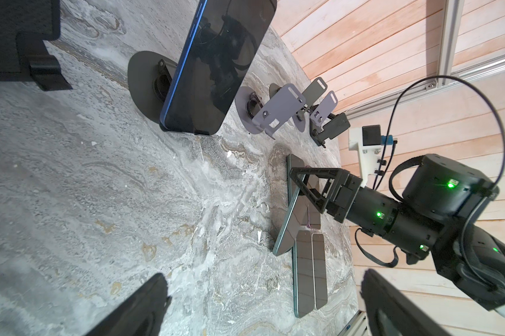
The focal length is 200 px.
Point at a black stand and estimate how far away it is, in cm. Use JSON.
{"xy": [150, 67], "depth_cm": 21.5}
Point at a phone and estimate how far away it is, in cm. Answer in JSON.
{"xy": [235, 12], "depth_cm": 16.2}
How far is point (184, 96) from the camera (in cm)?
17.9
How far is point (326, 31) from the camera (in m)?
0.533
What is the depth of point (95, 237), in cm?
15.5
